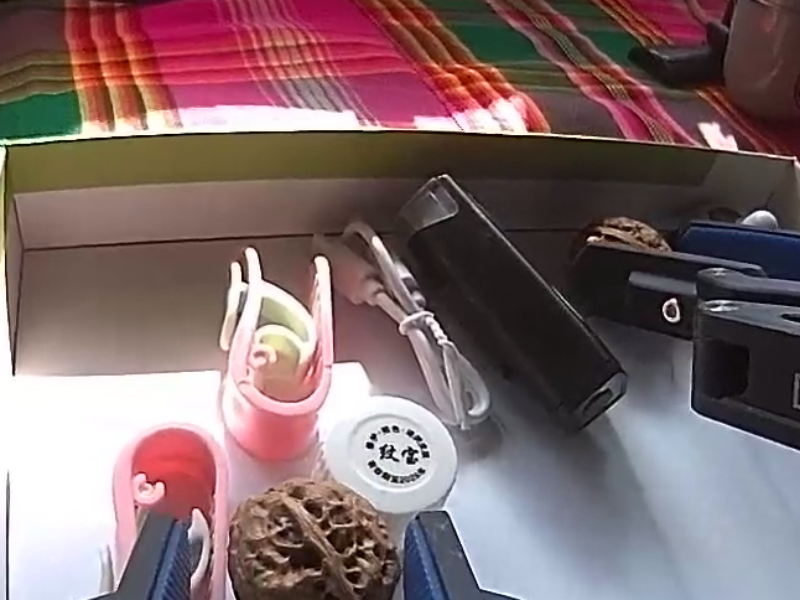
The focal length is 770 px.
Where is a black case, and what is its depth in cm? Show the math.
Pixel: (509, 303)
Edges: (472, 338), (541, 275)
Apparent size = sqrt((541 - 472)^2 + (338 - 275)^2) = 93 px
Physical size: about 2.1 cm
Distance = focal length * physical size / apparent size = 770 * 2.1 / 93 = 17.4 cm
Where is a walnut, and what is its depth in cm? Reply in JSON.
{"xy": [315, 567], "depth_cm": 11.9}
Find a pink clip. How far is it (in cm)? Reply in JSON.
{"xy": [276, 367], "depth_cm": 15.8}
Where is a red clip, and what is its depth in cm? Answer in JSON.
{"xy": [167, 471], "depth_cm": 13.8}
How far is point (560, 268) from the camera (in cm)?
20.7
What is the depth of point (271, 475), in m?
0.16
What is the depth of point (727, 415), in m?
0.11
